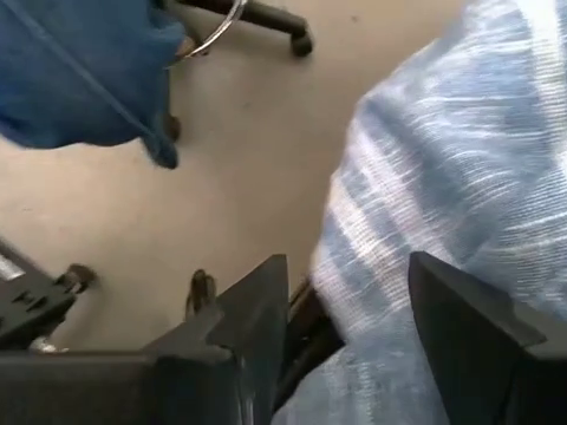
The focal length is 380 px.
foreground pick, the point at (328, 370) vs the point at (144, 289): The point at (328, 370).
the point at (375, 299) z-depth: 4.5in.
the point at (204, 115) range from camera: 37.6in.
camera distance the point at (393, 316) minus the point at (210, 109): -33.2in.
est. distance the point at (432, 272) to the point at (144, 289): 38.6in.
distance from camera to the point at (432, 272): 3.4in.
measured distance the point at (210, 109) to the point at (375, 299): 35.8in.
